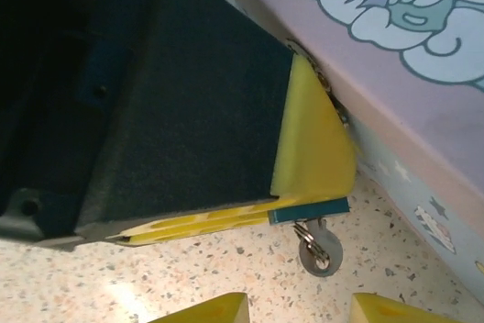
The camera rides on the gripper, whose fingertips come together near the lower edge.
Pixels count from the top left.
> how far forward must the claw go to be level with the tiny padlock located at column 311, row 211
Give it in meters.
0.017 m
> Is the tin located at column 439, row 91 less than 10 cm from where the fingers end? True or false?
True
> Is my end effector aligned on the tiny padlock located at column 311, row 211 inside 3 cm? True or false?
True
